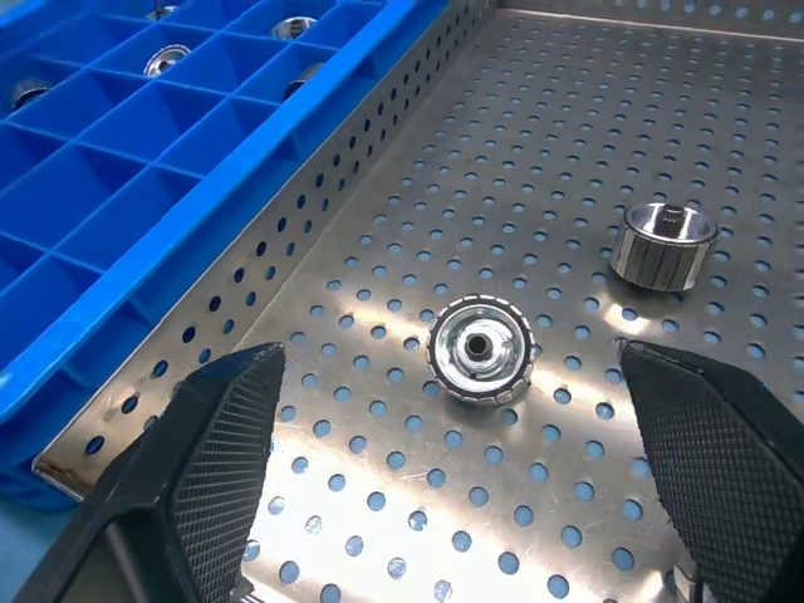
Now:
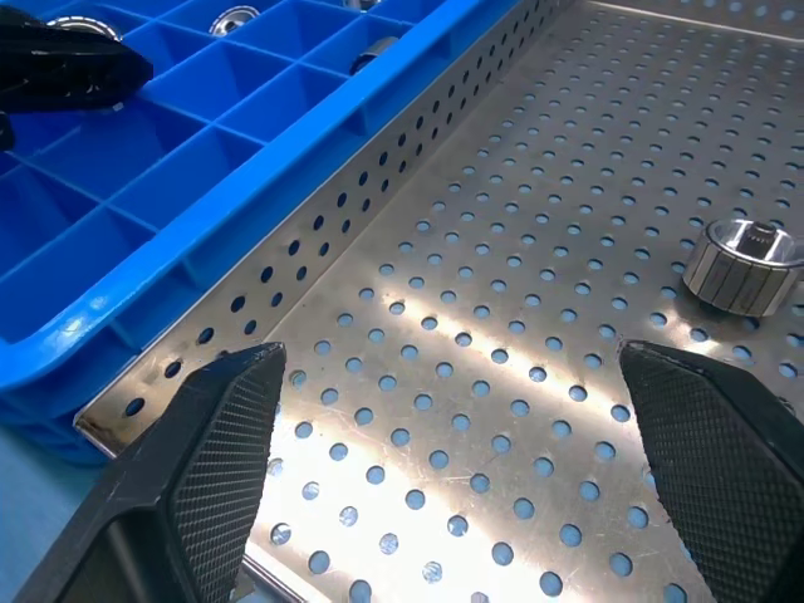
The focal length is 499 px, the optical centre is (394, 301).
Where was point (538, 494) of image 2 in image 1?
[491, 481]
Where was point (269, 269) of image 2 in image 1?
[216, 298]
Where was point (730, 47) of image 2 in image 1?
[642, 41]
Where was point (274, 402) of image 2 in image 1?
on the gripper
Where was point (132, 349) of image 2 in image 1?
[87, 389]
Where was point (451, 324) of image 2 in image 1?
[399, 331]
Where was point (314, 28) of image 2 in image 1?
[245, 60]
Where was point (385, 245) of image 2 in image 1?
[331, 262]
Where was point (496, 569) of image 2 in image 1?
[457, 556]
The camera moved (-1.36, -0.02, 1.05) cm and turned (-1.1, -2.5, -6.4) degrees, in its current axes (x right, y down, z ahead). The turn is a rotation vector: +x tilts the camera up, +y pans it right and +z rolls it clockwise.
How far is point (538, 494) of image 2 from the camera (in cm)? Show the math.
Same point in image 1: (491, 481)
Lens distortion: small
With the camera's turn undone = (491, 481) rotated by (1.1, 2.5, 6.4) degrees = (493, 483)
Parallax in x = 493 - 538 = -45 px
Pixels from centre = 493 - 394 = 99 px
Depth = (focal length * move right - pixels from centre * move ahead) / parallax = (499 * (-1.36) - 99 * 1.05) / (-45) = (-678.64 - 103.95) / (-45) = -782.59 / (-45) = 17.4 cm
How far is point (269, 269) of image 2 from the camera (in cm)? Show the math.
Same point in image 1: (216, 298)
Lens distortion: small
With the camera's turn undone = (216, 298) rotated by (1.1, 2.5, 6.4) degrees = (242, 270)
Parallax in x = 242 - 269 = -27 px
Pixels from centre = 242 - 394 = -152 px
Depth = (focal length * move right - pixels from centre * move ahead) / parallax = (499 * (-1.36) - (-152) * 1.05) / (-27) = (-678.64 - (-159.6)) / (-27) = -519.04 / (-27) = 19.2 cm
